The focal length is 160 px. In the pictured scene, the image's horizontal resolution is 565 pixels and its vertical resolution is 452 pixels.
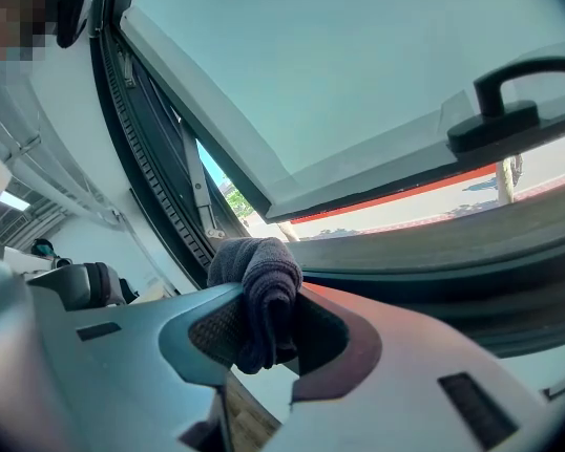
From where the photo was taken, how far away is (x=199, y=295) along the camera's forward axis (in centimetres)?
7.5

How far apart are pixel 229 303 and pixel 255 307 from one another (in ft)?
0.050

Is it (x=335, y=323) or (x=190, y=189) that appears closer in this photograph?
(x=335, y=323)

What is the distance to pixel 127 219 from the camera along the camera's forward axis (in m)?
2.247

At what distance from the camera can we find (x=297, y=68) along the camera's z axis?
15.4 centimetres

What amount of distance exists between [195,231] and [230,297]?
8.66 inches

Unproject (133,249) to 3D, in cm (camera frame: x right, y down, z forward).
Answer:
(-308.2, 56.7, 257.1)

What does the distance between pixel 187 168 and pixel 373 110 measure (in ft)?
1.079

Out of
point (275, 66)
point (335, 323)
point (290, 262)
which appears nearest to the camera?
point (335, 323)

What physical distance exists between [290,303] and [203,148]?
0.328 m

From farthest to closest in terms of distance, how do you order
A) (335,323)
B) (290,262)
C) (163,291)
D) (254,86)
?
(163,291), (254,86), (290,262), (335,323)

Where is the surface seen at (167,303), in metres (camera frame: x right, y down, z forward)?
(-0.053, 0.038, 0.062)

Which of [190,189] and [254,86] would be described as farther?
[190,189]

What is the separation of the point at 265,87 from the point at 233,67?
74 mm

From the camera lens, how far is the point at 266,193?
34.7cm

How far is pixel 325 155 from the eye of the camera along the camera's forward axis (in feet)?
0.755

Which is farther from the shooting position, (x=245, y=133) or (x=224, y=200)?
(x=224, y=200)

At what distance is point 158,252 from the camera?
2.554 meters

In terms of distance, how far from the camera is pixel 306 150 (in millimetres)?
240

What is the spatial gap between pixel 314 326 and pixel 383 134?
224mm

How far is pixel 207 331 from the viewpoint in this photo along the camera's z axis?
64 mm

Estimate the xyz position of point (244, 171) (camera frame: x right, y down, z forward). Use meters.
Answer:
(-0.083, -0.117, 0.323)

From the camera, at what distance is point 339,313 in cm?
6.9
